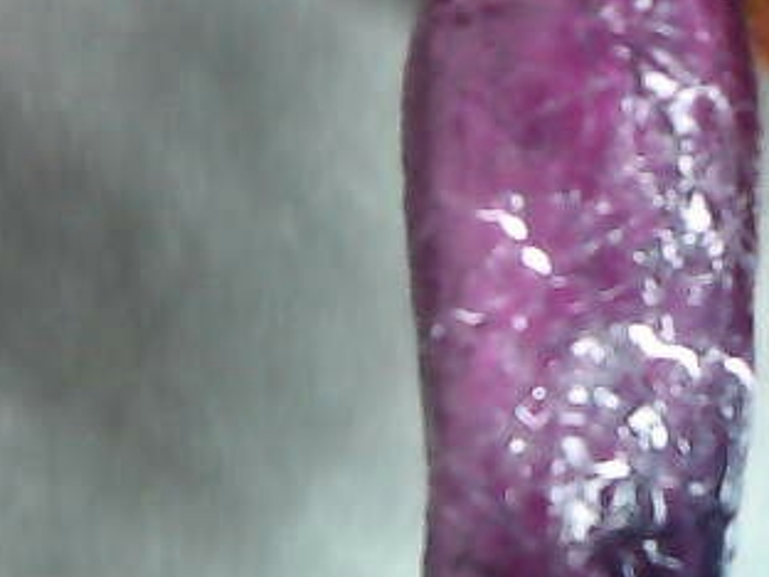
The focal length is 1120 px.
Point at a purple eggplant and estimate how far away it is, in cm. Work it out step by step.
Pixel: (580, 124)
Edge pixels: (430, 451), (743, 455)
Span in pixels = sqrt((743 - 430)^2 + (455 - 451)^2) = 313 px
Real span ≈ 2.6 cm
Distance from the camera = focal length * real span / span in pixels = 1120 * 2.6 / 313 = 9.3 cm
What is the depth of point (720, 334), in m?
0.09
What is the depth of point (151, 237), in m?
0.26
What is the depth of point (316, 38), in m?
0.27
